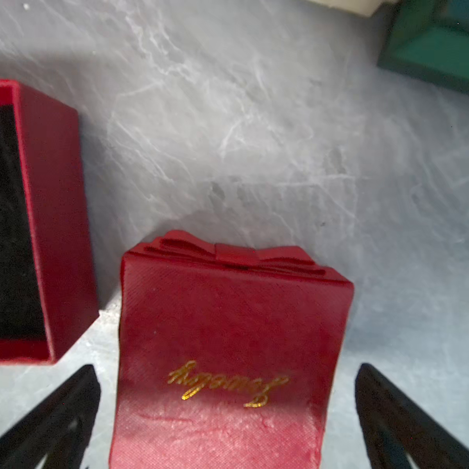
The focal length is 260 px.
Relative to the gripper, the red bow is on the right.
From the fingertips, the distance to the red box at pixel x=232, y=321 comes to 0.019m.
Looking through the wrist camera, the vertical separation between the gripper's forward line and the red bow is 0.035m up.
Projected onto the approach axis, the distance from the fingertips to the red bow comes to 0.020m.
